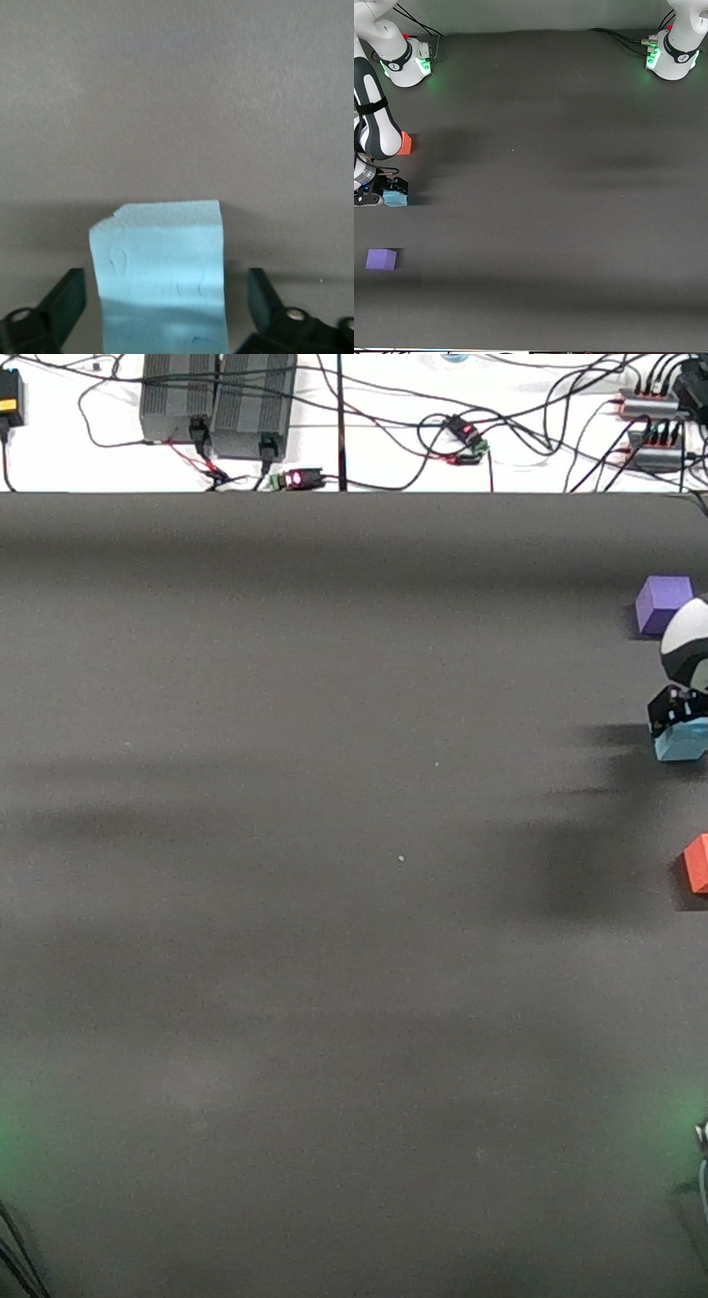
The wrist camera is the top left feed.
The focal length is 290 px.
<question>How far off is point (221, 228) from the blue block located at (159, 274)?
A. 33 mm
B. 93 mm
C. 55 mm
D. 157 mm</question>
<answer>A.</answer>
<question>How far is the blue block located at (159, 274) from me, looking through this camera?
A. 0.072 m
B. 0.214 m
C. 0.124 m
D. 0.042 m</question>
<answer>C.</answer>
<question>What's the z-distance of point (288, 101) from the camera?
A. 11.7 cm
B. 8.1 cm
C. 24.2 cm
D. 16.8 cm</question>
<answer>D.</answer>
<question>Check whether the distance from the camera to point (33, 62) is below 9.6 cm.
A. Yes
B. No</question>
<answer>B.</answer>
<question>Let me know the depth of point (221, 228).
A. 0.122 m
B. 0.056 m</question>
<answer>A.</answer>
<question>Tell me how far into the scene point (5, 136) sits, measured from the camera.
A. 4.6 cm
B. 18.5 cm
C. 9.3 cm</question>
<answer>B.</answer>
